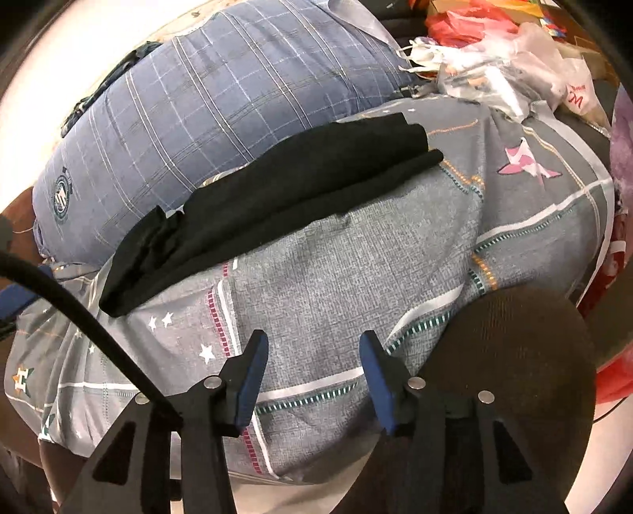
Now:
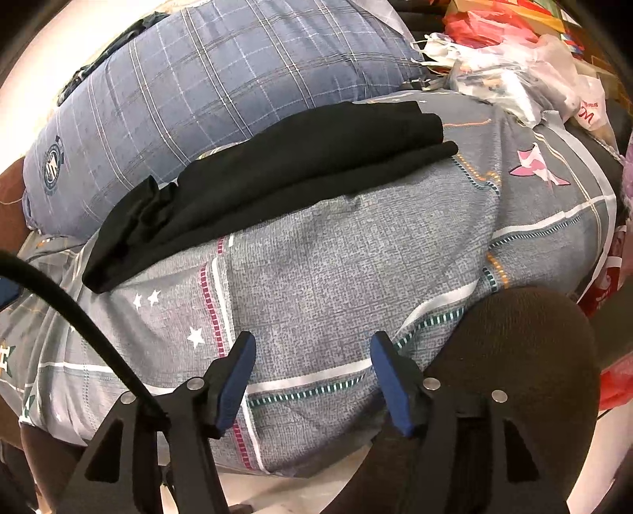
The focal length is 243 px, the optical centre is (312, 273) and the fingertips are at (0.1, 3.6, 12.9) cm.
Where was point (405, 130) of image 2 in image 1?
[391, 143]
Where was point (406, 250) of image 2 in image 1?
[395, 261]
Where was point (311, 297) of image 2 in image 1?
[308, 312]
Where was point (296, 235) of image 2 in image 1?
[291, 256]
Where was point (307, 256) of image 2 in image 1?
[303, 274]
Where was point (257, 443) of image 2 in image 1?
[265, 448]
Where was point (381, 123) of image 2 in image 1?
[369, 139]
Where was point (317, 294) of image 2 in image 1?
[314, 308]
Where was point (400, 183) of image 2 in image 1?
[388, 196]
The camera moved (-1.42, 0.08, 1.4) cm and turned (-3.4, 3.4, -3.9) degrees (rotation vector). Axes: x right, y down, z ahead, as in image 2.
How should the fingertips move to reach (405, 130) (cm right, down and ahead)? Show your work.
Same point in image 1: (391, 143)
Lens distortion: too large to triangulate
Estimated depth: about 18.0 cm
Right of the camera: about 8.3 cm
Down from the camera: about -12.9 cm
Offset = (right, down, depth) - fingertips = (8.3, -12.9, 18.0) - (0.1, 3.6, 12.9) = (8.2, -16.5, 5.1) cm
Between the fingers? no
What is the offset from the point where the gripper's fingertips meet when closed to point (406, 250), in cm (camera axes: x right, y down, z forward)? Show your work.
Same point in image 1: (395, 261)
Lens distortion: too large to triangulate
Estimated depth: about 16.2 cm
Right of the camera: about 6.7 cm
Down from the camera: about -1.6 cm
Offset = (right, down, depth) - fingertips = (6.7, -1.6, 16.2) - (0.1, 3.6, 12.9) = (6.6, -5.2, 3.3) cm
Between the fingers? no
